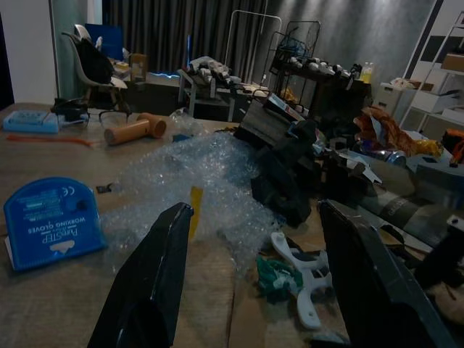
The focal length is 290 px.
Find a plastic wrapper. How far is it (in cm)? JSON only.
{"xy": [214, 162], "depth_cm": 35.8}
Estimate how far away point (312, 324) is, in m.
0.235
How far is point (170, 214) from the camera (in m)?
0.097
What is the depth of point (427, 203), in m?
0.415
